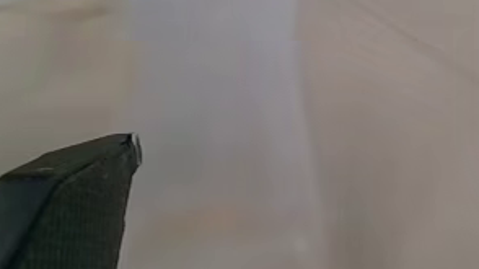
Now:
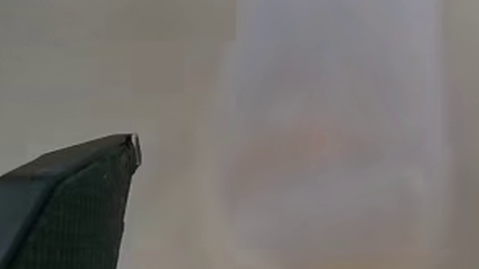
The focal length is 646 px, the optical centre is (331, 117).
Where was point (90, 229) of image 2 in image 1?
on the gripper
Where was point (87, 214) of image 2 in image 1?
on the gripper
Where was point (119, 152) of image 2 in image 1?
on the gripper
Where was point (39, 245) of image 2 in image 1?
on the gripper
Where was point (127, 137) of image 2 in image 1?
on the gripper
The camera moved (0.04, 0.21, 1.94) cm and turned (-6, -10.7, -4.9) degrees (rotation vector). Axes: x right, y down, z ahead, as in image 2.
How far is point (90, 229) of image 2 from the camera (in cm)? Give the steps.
Match in image 1: it moves with the camera, so can't triangulate
Depth ≈ 8.1 cm
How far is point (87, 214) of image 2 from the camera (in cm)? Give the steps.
Match in image 1: it moves with the camera, so can't triangulate
Depth ≈ 8.0 cm
